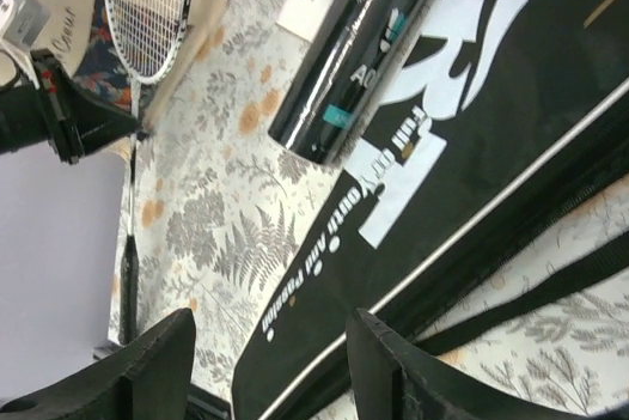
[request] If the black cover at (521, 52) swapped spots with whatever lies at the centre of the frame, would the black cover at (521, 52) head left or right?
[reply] left
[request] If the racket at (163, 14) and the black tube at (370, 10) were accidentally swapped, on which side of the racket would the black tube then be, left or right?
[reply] left
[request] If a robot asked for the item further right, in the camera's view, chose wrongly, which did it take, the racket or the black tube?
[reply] the racket
